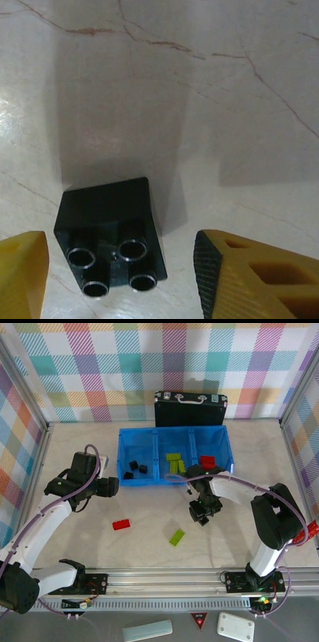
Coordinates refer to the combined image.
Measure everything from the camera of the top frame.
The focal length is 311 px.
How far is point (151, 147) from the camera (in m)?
0.103
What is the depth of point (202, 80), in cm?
9.2
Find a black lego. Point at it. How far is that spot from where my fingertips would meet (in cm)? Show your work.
Where the fingertips would meet: at (121, 247), depth ≈ 9.3 cm
Black lego: at (111, 238), depth ≈ 9.8 cm
Forward = object depth − fingertip depth = 9.8 − 9.3 = 0.5 cm
Right of the fingertips ≈ -0.3 cm
Down from the fingertips ≈ -0.1 cm
Distance = √(forward² + right² + down²) = √(0.5² + (-0.3)² + (-0.1)²) = 0.6 cm
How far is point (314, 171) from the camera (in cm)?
10.7
